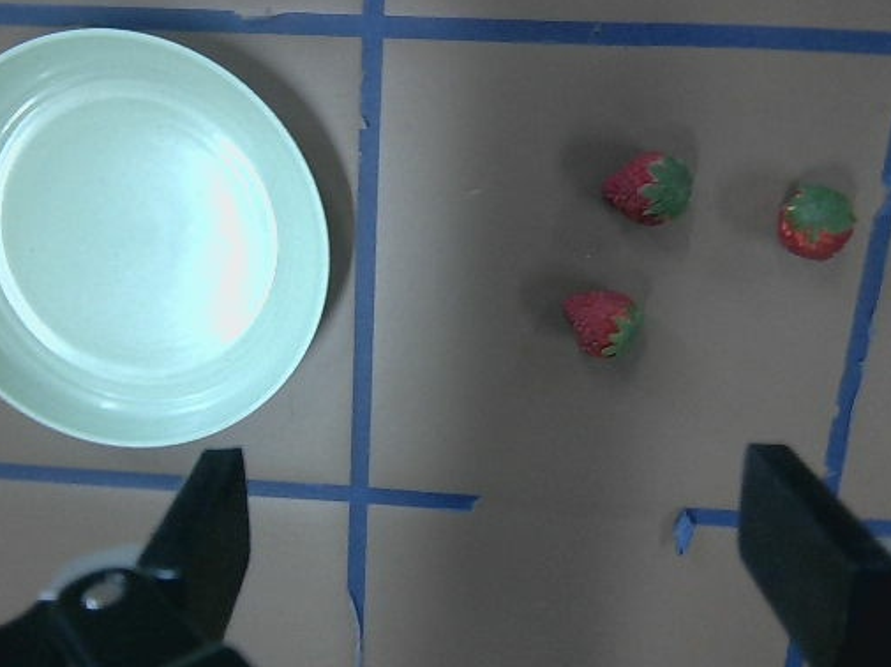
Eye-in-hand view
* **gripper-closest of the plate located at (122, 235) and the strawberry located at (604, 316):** the strawberry
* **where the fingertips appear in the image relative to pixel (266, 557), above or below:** above
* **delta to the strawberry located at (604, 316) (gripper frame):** right: 6.1 cm / down: 2.6 cm / forward: 21.1 cm
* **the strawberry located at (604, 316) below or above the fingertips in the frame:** above
